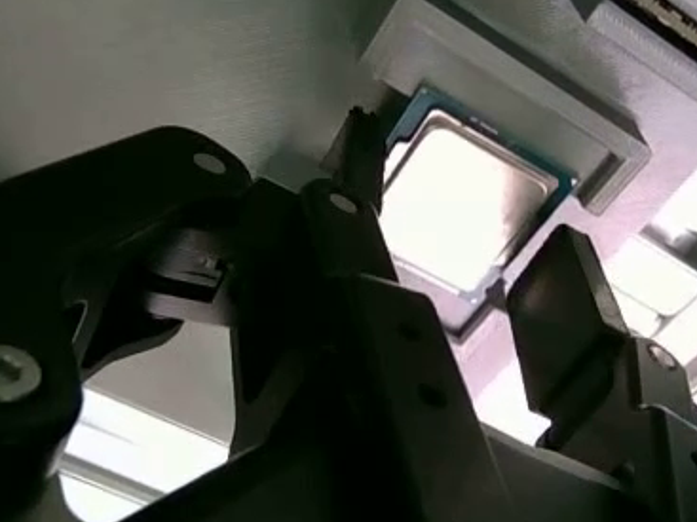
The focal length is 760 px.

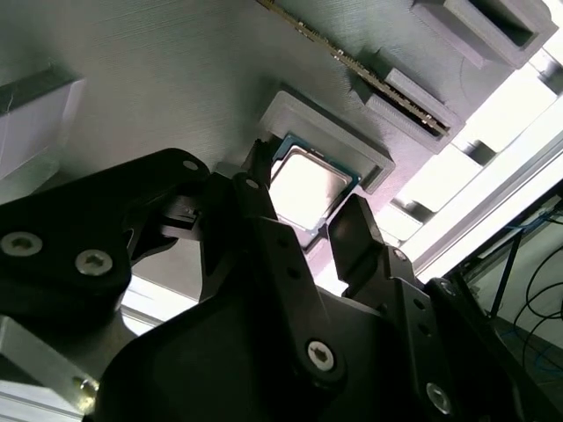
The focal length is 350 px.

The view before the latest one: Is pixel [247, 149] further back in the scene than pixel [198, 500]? yep
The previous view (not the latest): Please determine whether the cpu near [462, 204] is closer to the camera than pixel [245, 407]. nope
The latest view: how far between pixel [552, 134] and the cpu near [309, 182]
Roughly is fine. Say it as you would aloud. eleven centimetres
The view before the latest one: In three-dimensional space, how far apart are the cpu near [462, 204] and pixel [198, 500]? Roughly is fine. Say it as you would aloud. nine centimetres
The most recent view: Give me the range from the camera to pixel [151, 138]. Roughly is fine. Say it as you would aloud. fifteen centimetres
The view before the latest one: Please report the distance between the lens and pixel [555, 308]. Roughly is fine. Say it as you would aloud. fourteen centimetres
